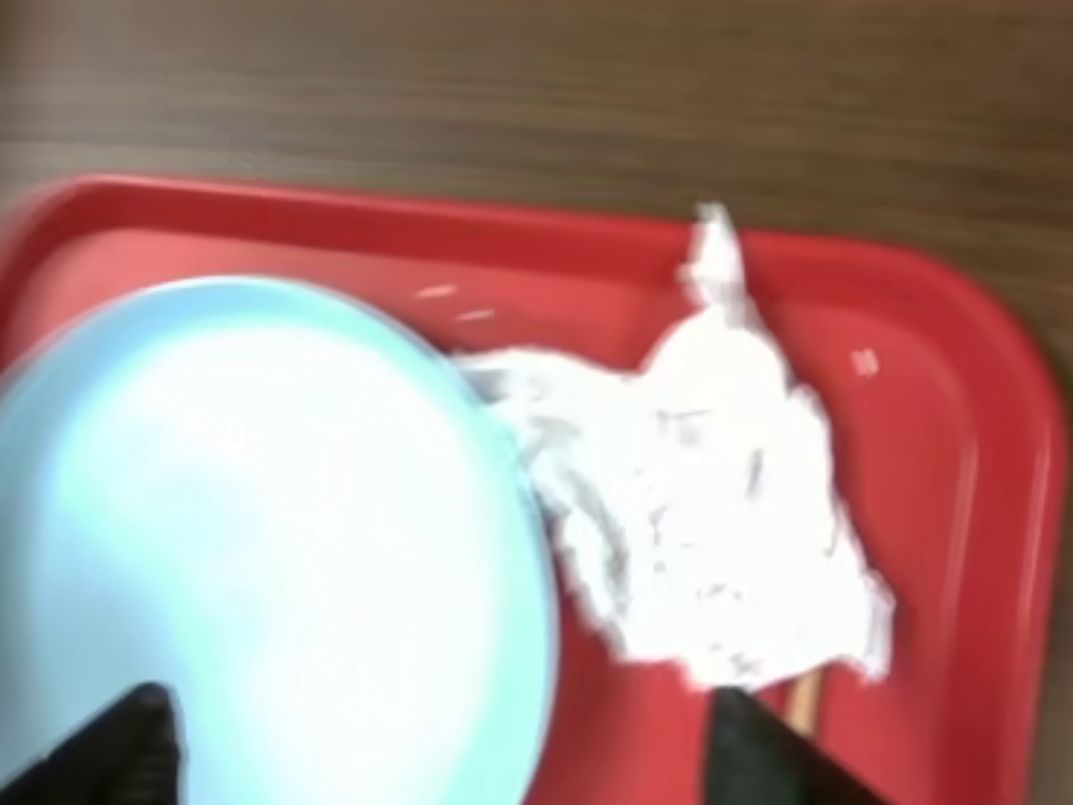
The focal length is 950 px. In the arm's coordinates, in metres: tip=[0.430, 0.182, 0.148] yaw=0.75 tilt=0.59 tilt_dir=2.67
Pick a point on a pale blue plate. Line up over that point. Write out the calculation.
Pale blue plate: pixel (245, 533)
Spot straight below the gripper: (577, 592)
Offset right in the image ≈ -0.095 m
Offset up in the image ≈ 0.014 m
Image right, in the arm's axes = (cos(yaw), sin(yaw)) = (cos(0.75), sin(0.75)) = (0.732, 0.682)
Image up, in the arm's axes = (-sin(yaw), cos(yaw)) = (-0.682, 0.732)
Move = offset right × image right + offset up × image up = -0.095 × (0.732, 0.682) + 0.014 × (-0.682, 0.732) = (-0.079, -0.055) m
New position = tip + move = (0.430, 0.182) + (-0.079, -0.055) = (0.351, 0.127) m
Distance to move = √((-0.079)² + (-0.055)²) = 0.096 m
Lined up to begin with (within 0.02 m)? 0.096 ≥ 0.02, so no
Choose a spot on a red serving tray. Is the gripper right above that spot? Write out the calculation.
Red serving tray: pixel (917, 358)
Spot straight below the gripper: (577, 592)
Offset right in the image ≈ 0.083 m
Offset up in the image ≈ 0.057 m
Image right, in the arm's axes = (cos(yaw), sin(yaw)) = (cos(0.75), sin(0.75)) = (0.732, 0.682)
Image up, in the arm's axes = (-sin(yaw), cos(yaw)) = (-0.682, 0.732)
Move = offset right × image right + offset up × image up = 0.083 × (0.732, 0.682) + 0.057 × (-0.682, 0.732) = (0.022, 0.098) m
New position = tip + move = (0.430, 0.182) + (0.022, 0.098) = (0.452, 0.280) m
Distance to move = √(0.022² + 0.098²) = 0.100 m
Lined up (within 0.02 m)? 0.100 ≥ 0.02, so no
